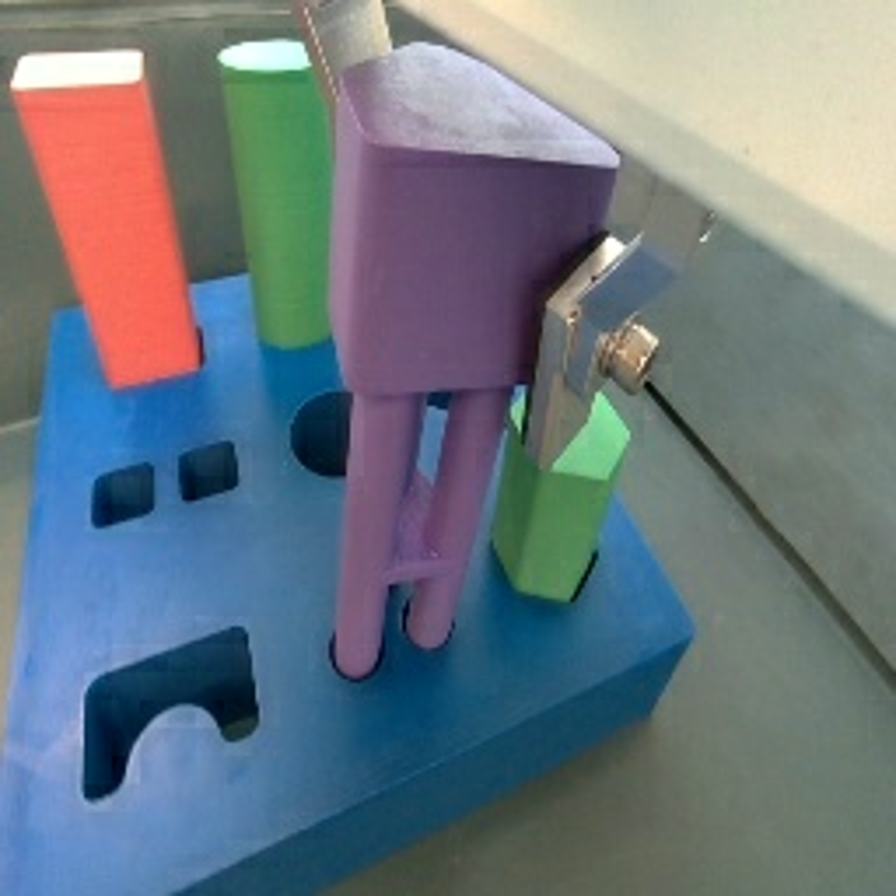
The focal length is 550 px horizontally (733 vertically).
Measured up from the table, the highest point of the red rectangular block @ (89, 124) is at 151 mm.
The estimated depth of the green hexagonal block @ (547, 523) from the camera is 190 mm.
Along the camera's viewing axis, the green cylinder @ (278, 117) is 220 mm out.
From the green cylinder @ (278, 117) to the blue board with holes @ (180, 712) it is 172 mm.
